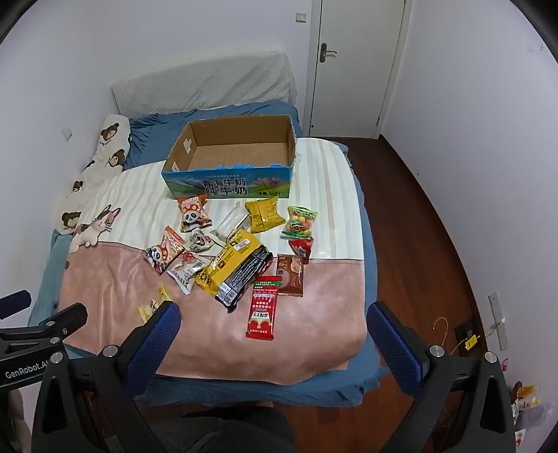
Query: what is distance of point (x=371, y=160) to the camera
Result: Point (x=371, y=160) sits about 203.3 cm away.
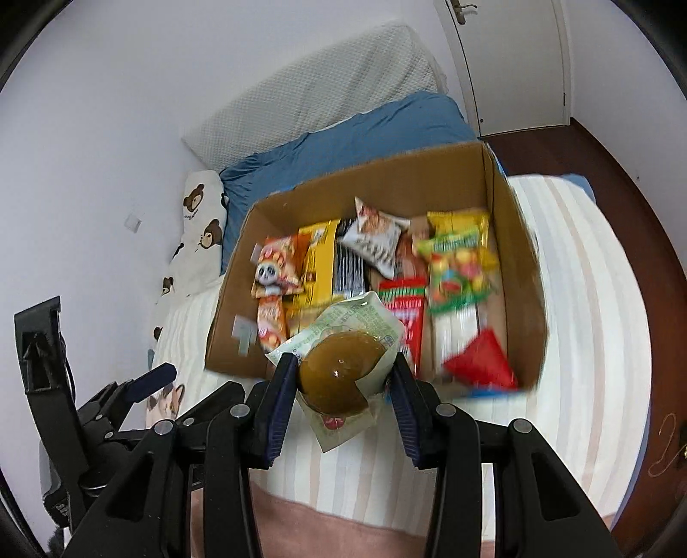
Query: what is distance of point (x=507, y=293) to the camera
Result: Point (x=507, y=293) sits about 24.5 cm away.
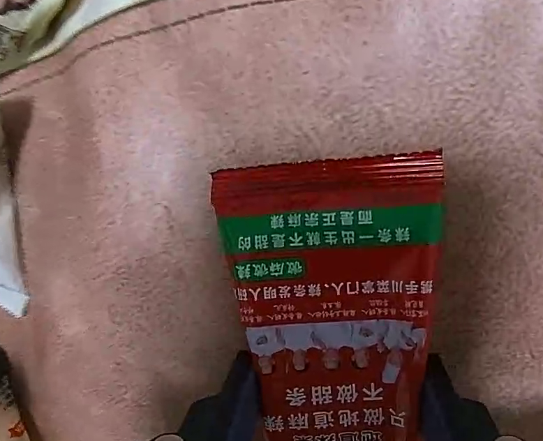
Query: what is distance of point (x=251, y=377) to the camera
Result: Point (x=251, y=377) sits about 10.3 cm away.
